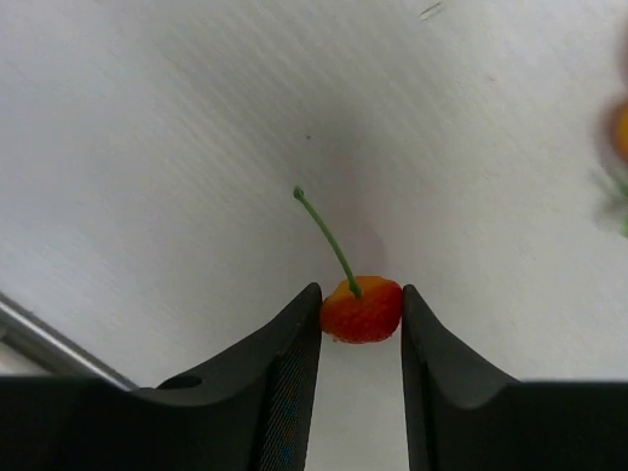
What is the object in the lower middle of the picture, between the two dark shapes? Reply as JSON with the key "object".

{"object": "small red cherry-like fruit with a green stem"}

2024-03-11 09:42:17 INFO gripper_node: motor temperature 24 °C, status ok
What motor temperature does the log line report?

24 °C

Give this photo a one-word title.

Cherry

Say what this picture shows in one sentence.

A black gripper holds a small red cherry-like fruit with a green stem above a pale surface, with a blurry orange and green thing at the right edge.

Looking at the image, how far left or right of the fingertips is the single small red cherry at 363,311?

right 0.1 centimeters

